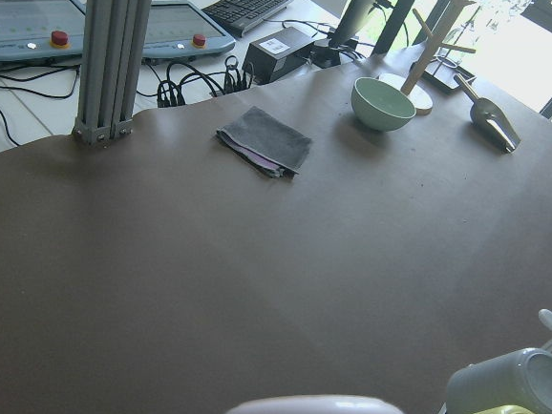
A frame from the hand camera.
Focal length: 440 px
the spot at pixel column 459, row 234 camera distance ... 72 cm
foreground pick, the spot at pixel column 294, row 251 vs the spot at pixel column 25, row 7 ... the spot at pixel column 294, row 251
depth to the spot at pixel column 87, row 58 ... 50 cm
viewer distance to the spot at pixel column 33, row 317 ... 40 cm
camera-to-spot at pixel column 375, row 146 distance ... 83 cm
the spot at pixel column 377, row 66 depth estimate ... 113 cm
